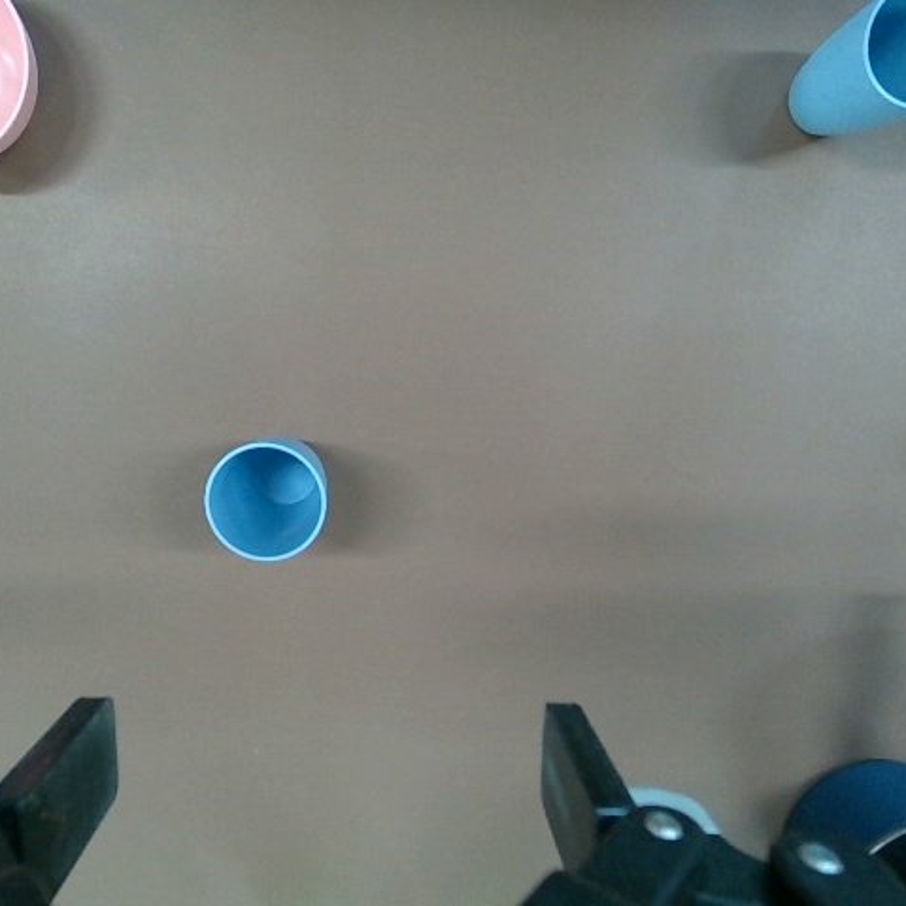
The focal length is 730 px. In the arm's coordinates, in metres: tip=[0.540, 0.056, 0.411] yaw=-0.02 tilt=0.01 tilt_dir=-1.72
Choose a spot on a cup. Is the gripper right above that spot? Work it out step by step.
Cup: pixel (268, 489)
Going straight down, the gripper lands at: (366, 463)
Gap right in the picture ≈ -0.076 m
Gap up in the picture ≈ -0.019 m
Picture right, in the arm's axes = (cos(yaw), sin(yaw)) = (cos(-0.02), sin(-0.02)) = (1.000, -0.020)
Picture up, in the arm's axes = (-sin(yaw), cos(yaw)) = (0.020, 1.000)
Move = gap right × picture right + gap up × picture up = -0.076 × (1.000, -0.020) + (-0.019) × (0.020, 1.000) = (-0.076, -0.017) m
Target = tip + move = (0.540, 0.056) + (-0.076, -0.017) = (0.464, 0.039) m
Length of the move = √((-0.076)² + (-0.017)²) = 0.078 m
Lined up (within 0.02 m)? 0.078 ≥ 0.02, so no
